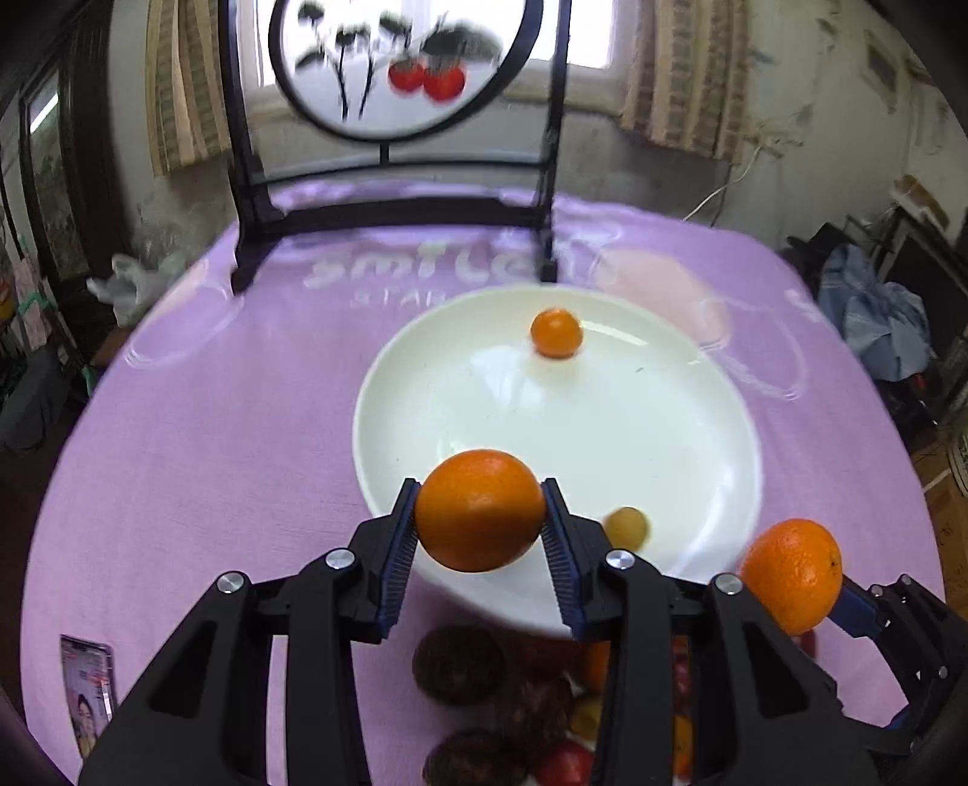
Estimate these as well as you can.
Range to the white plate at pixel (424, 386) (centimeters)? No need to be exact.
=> about 25 centimeters
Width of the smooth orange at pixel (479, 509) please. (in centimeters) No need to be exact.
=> about 4 centimeters
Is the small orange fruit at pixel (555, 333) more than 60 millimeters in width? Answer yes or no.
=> no
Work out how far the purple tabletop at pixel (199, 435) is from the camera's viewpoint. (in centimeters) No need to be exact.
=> about 22 centimeters
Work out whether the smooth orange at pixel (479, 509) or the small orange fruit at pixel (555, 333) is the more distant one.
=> the small orange fruit
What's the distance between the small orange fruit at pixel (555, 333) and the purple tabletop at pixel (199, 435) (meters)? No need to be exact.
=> about 0.28 meters
